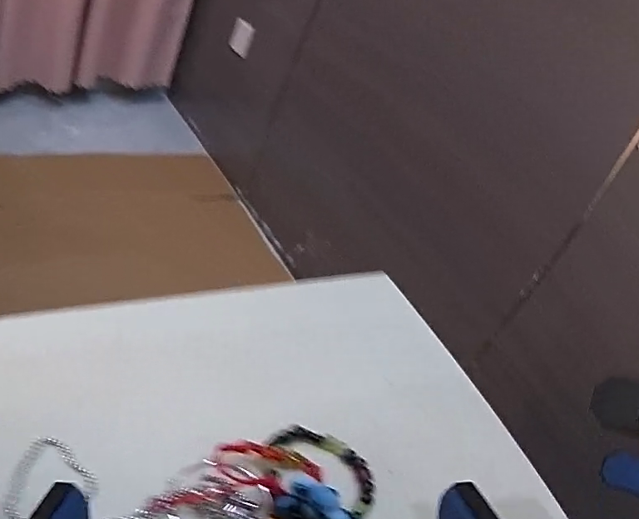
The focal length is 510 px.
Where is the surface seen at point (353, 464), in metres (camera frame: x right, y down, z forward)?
(0.020, 0.112, 0.267)

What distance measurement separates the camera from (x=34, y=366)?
0.769ft

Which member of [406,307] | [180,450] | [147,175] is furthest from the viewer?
[147,175]

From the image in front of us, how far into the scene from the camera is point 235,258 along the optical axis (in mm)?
1105

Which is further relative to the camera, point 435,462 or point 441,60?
point 441,60

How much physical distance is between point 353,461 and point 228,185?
3.751 feet

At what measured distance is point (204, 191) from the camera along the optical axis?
4.172 feet

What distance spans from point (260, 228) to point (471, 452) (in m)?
0.974

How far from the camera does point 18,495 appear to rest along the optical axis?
0.179m

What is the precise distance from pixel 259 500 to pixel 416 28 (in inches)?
32.29

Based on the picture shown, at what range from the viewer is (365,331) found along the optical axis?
36.2cm

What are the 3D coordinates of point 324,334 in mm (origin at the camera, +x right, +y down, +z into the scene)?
(3, 50, 342)

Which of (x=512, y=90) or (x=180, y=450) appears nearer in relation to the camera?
(x=180, y=450)

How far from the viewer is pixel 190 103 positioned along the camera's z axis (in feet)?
5.045

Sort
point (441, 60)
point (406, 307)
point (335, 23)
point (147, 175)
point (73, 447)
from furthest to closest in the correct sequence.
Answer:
point (147, 175) → point (335, 23) → point (441, 60) → point (406, 307) → point (73, 447)

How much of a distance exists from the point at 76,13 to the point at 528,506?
1528 mm

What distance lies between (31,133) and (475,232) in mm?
1163

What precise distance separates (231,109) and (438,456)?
1.200m

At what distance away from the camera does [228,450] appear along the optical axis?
23.2 centimetres

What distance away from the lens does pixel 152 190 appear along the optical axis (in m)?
1.199

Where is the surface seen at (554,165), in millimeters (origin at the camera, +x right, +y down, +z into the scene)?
(322, -139, 646)

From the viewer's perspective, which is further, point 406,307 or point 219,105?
point 219,105

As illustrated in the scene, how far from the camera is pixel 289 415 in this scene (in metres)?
0.279
